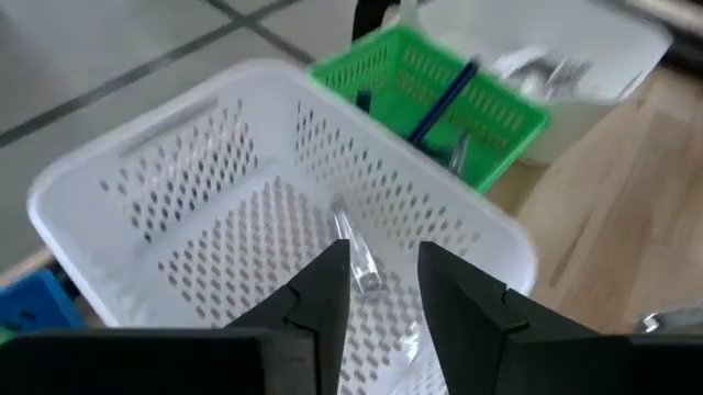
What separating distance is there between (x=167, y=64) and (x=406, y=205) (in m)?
1.840

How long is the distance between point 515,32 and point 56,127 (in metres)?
1.692

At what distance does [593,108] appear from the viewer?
9.65 inches

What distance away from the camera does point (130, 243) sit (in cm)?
20.9

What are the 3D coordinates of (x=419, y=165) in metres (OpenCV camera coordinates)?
(0.033, -0.018, 0.182)

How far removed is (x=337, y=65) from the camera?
0.272 m

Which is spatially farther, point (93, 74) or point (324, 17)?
point (324, 17)

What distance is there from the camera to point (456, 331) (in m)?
0.078

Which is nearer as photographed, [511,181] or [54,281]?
[54,281]

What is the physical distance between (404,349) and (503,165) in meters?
0.130

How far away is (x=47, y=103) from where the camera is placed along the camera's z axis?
145.5 cm

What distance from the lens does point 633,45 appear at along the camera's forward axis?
29.4 cm

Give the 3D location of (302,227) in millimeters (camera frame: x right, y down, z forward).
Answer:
(-36, 19, 248)

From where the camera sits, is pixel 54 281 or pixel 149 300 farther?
pixel 149 300

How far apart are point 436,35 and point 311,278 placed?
379mm

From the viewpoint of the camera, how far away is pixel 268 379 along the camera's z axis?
0.117 feet

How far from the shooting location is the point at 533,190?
0.290m

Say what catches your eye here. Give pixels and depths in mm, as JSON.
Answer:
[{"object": "white perforated basket", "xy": [197, 209], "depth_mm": 241}, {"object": "small silvery tube", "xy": [358, 258], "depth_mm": 239}]
